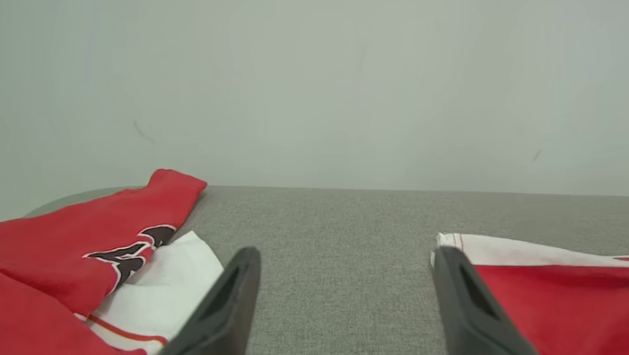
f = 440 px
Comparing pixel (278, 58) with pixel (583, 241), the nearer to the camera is pixel (583, 241).
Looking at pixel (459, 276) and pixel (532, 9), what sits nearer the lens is pixel (459, 276).
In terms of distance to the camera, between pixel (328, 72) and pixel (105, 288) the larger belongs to pixel (328, 72).
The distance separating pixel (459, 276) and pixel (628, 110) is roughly 63.4 centimeters.
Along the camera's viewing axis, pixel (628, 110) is 57.6 centimeters out.
